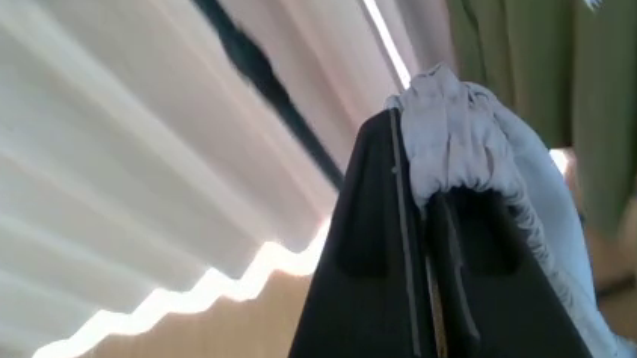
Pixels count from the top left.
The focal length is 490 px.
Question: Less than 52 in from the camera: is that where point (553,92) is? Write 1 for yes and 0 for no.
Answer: 1

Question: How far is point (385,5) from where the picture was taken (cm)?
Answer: Approx. 71.9 cm.

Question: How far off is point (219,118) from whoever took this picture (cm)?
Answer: Approx. 85.8 cm.

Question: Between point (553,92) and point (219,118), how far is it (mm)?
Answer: Approx. 537 mm.

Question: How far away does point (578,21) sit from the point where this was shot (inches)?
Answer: Approx. 18.1 in.

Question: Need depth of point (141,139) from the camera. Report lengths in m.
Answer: Approx. 0.886 m.

